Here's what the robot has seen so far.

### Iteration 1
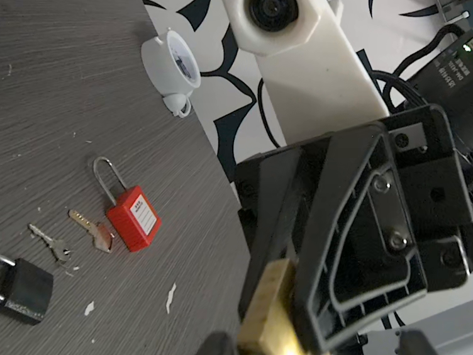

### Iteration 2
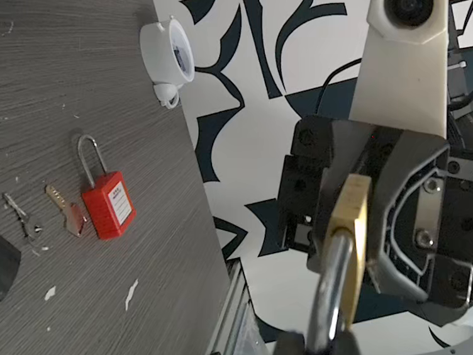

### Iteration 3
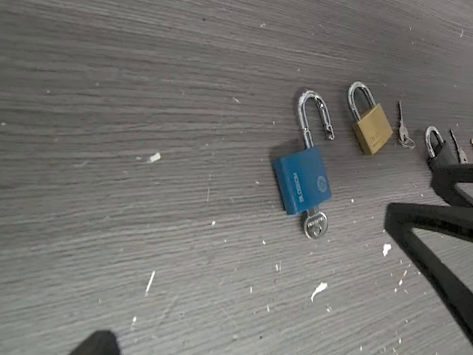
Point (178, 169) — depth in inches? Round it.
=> 9 inches
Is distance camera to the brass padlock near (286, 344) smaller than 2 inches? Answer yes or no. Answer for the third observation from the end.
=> No
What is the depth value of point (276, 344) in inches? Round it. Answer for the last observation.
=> 10 inches
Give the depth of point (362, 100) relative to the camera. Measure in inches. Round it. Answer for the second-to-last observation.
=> 8 inches
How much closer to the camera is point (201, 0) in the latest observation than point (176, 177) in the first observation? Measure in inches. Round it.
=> 12 inches
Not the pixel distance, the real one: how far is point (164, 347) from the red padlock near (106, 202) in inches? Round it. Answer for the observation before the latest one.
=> 7 inches
